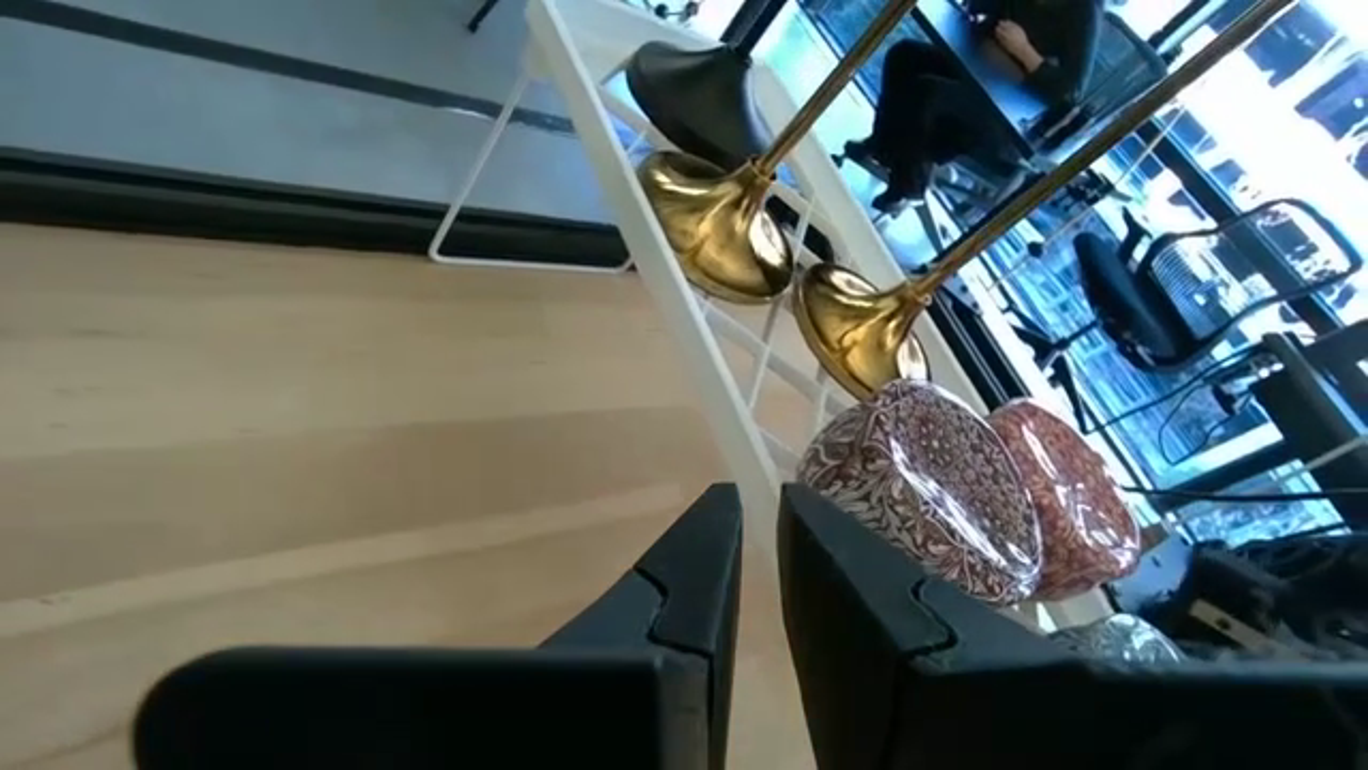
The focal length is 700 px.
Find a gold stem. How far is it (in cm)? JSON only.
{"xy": [871, 35], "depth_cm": 20.1}
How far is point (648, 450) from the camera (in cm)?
37.8
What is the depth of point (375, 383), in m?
0.308
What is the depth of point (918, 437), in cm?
17.6
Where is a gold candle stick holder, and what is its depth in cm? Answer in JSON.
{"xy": [723, 236], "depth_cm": 22.8}
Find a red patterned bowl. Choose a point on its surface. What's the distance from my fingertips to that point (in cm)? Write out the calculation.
Where the fingertips would meet: at (754, 512), depth ≈ 11.0 cm
Red patterned bowl: at (905, 460), depth ≈ 16.6 cm
Forward = object depth - fingertip depth = 16.6 - 11.0 = 5.6 cm
Right of the fingertips ≈ 4.1 cm
Down from the fingertips ≈ -0.3 cm
Distance = √(forward² + right² + down²) = √(5.6² + 4.1² + (-0.3)²) = 6.9 cm
